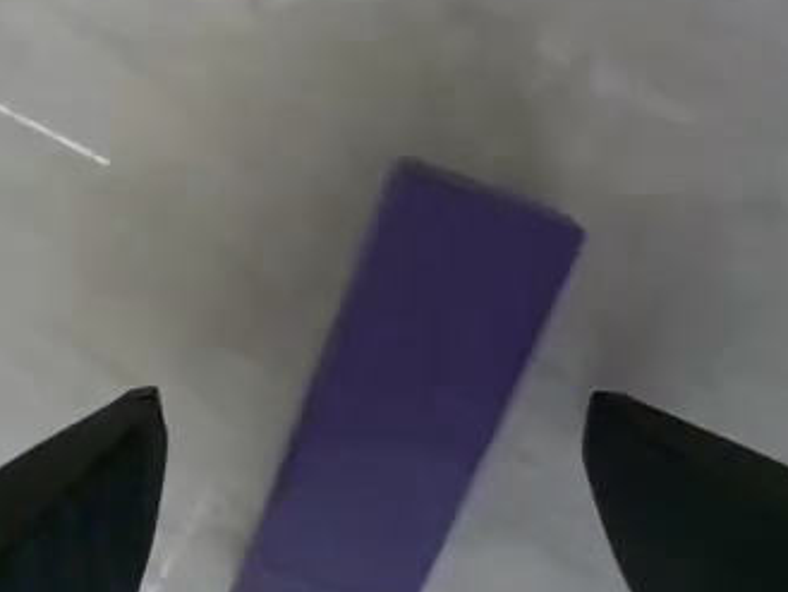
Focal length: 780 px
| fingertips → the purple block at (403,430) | 0.006 meters |
